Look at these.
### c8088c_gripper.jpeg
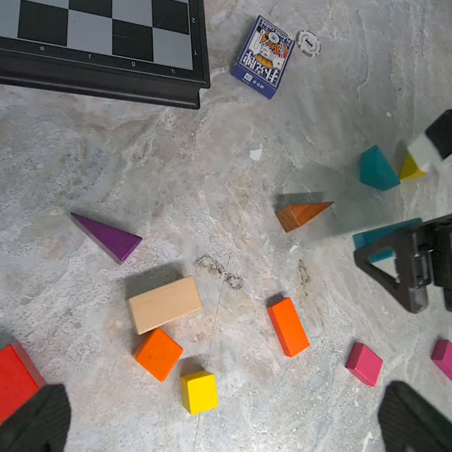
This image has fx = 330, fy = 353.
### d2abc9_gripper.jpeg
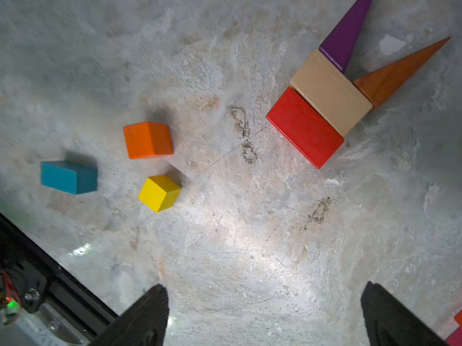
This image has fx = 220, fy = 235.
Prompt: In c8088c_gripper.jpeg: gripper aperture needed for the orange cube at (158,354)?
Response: 3.4 centimeters

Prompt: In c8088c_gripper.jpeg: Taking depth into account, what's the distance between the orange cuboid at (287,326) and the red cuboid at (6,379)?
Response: 24.0 centimeters

